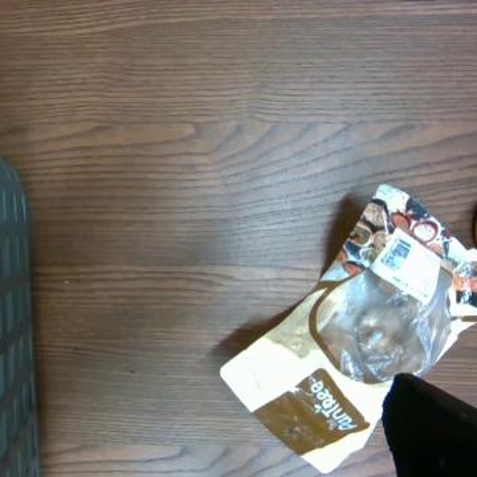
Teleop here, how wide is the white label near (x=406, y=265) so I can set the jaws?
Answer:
Approximately 4.8 centimetres
